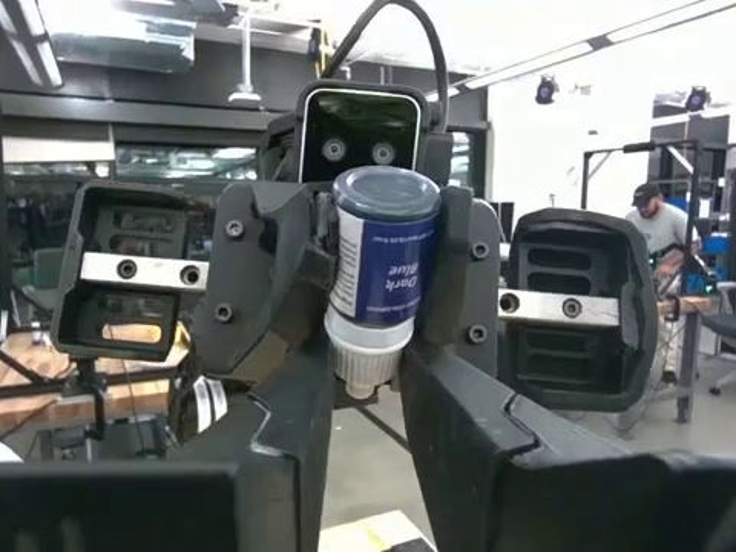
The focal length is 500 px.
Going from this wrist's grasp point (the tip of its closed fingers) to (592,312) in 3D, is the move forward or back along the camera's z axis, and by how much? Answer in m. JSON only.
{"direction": "forward", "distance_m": 0.044}

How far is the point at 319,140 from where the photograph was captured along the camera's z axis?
17.4cm

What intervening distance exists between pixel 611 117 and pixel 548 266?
209.94 inches

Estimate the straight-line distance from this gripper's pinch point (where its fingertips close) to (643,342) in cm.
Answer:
8.7

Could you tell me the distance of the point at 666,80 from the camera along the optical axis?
4655mm

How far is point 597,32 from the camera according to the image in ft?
14.39

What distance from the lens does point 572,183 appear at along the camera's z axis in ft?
15.89

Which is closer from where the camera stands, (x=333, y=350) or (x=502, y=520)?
(x=502, y=520)

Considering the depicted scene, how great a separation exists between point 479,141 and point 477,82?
0.58 metres

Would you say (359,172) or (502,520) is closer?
(502,520)

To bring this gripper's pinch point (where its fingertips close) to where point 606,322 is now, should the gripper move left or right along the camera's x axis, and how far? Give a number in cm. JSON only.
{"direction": "right", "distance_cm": 6.8}

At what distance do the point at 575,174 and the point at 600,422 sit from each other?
94.83 inches

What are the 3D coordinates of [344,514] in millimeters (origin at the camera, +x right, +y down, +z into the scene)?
(-117, 1142, 2389)

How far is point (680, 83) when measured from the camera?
4611 millimetres

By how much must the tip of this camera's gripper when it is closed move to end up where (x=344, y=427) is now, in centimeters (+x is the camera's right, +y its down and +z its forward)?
(-16.9, 101.0, 329.3)

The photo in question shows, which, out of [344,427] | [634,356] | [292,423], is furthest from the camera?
[344,427]

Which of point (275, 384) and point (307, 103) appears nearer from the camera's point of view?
point (275, 384)

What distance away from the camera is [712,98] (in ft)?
14.77

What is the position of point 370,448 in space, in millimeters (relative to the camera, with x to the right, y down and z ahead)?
(9, 1068, 3105)

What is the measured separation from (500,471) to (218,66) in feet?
17.32

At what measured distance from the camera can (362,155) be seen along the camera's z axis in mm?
178

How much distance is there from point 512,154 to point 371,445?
10.905ft

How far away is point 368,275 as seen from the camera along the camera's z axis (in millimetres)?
86

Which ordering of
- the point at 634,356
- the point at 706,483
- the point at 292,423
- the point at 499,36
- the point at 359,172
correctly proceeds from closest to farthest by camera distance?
the point at 706,483
the point at 292,423
the point at 359,172
the point at 634,356
the point at 499,36

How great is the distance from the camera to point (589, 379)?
6.18 inches

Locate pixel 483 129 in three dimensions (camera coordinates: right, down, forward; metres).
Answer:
(1.174, -1.499, 5.201)

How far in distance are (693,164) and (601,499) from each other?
4.88 m
